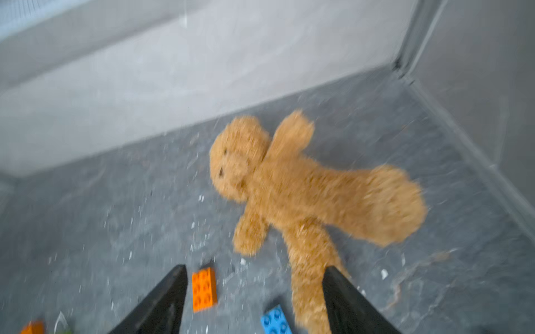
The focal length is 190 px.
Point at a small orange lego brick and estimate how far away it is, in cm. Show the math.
Position in the image: (203, 279)
Opposite edges: (192, 290), (215, 289)
Size in pixels = sqrt((215 - 192)**2 + (290 - 289)**2) = 23 px
Actual size ~ 3.7 cm
Distance = focal length * actual size / size in pixels = 190 * 3.7 / 23 = 30.6 cm
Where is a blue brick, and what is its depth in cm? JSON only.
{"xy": [274, 321], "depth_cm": 25.3}
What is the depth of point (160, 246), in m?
0.36
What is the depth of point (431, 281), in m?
0.25
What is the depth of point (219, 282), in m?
0.31
